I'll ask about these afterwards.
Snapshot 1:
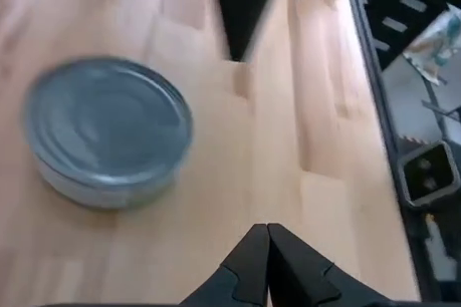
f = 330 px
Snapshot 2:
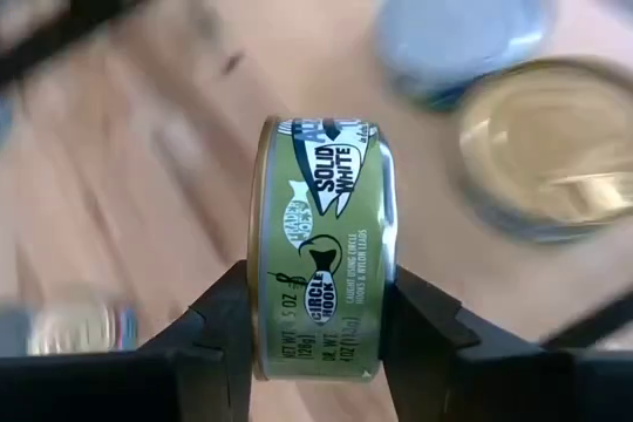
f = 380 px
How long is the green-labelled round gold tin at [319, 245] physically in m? Approx. 0.064 m.
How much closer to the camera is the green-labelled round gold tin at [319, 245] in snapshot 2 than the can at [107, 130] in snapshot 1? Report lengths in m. 0.088 m.
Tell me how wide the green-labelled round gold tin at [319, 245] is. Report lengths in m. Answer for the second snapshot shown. Approx. 0.032 m.
